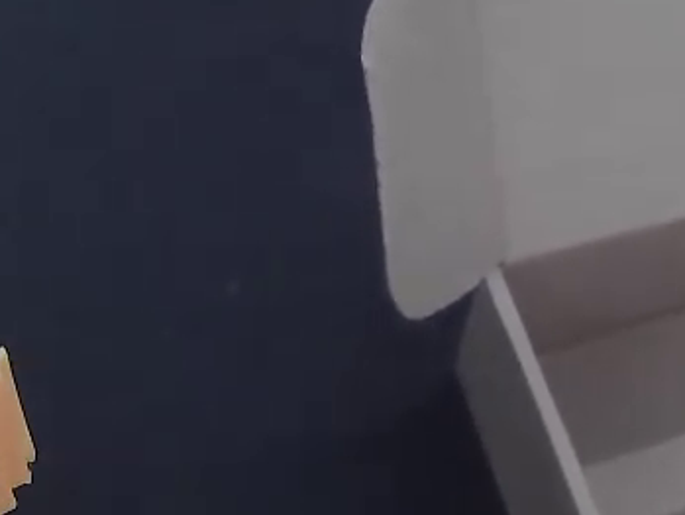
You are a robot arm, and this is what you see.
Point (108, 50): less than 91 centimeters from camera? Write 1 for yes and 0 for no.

1

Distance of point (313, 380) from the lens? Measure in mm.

430 millimeters

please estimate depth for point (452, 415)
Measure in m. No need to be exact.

0.42 meters

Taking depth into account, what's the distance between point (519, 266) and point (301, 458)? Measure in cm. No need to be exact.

12 centimeters

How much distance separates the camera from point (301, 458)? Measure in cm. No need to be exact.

41 centimeters

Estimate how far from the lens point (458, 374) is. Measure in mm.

433 millimeters

